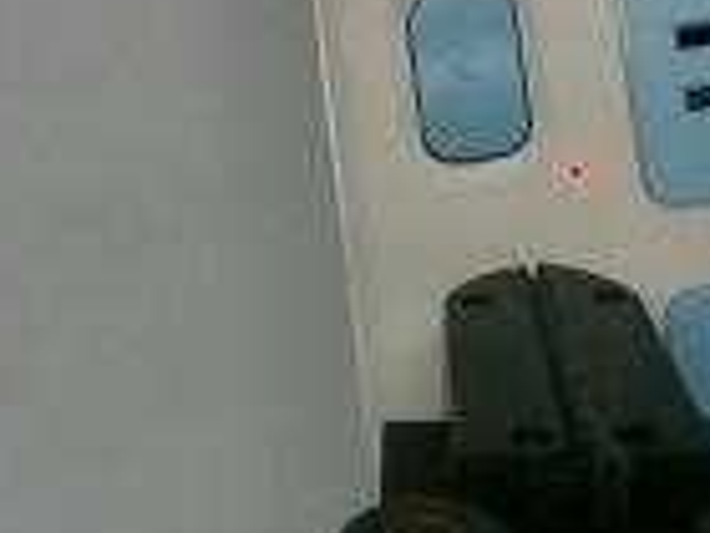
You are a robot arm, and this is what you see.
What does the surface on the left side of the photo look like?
It is a plain, smooth grey surface.
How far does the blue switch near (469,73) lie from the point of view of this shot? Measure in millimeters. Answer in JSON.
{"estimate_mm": 113}
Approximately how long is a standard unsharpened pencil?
About 19 centimetres.
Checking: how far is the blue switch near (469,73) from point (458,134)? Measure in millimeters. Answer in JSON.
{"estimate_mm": 6}
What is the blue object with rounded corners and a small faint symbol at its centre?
It appears to be a switch or button.
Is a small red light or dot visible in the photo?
Yes, it is.
